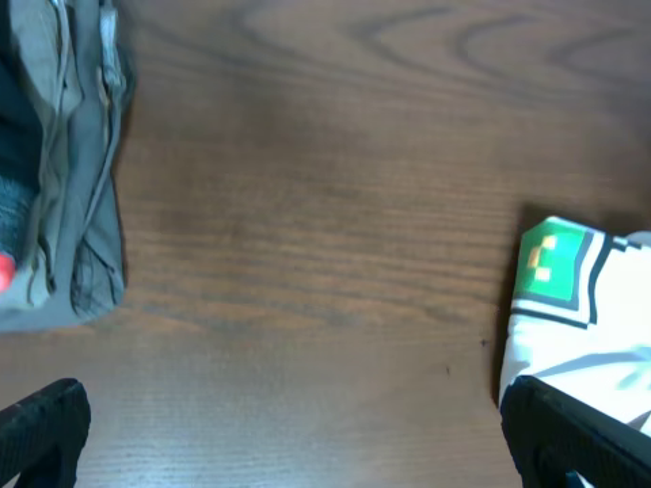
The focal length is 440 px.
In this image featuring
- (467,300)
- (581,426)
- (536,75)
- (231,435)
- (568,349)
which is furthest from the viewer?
(536,75)

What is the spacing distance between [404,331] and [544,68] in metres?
0.29

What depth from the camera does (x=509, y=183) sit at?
39.6cm

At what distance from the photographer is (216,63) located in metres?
0.35

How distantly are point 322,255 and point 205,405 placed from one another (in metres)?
0.14

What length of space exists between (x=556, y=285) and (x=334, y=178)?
0.610 ft

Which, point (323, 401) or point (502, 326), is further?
point (502, 326)

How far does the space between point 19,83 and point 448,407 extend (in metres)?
0.36

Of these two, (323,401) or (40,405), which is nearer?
(40,405)

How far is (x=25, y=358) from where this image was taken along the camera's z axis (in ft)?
0.90

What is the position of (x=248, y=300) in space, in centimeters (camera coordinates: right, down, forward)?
(-5.7, 4.1, 31.9)

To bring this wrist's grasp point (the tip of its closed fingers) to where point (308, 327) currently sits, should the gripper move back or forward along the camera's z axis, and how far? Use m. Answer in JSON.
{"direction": "forward", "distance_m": 0.232}

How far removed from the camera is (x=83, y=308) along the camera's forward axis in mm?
267

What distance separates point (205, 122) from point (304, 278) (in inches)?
5.63

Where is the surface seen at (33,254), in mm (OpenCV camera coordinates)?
(-163, 6, 234)

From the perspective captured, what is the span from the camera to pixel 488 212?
0.39 meters

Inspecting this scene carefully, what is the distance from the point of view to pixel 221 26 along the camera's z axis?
35.6 centimetres

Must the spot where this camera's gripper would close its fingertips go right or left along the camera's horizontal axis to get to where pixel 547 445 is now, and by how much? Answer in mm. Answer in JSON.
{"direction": "right", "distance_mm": 48}

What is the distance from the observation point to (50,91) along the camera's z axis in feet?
0.80

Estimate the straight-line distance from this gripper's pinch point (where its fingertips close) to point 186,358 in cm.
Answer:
22.9

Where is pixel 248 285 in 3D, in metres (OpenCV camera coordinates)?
(-0.057, 0.030, 0.321)

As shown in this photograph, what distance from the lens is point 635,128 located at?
0.45 meters

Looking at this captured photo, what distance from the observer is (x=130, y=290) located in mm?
300

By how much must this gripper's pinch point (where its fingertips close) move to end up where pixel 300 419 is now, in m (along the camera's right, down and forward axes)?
(-0.011, 0.091, 0.217)

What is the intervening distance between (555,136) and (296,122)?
244 mm

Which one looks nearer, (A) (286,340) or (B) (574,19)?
(A) (286,340)

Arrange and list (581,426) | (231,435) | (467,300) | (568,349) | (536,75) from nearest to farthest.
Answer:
(581,426) → (231,435) → (568,349) → (467,300) → (536,75)
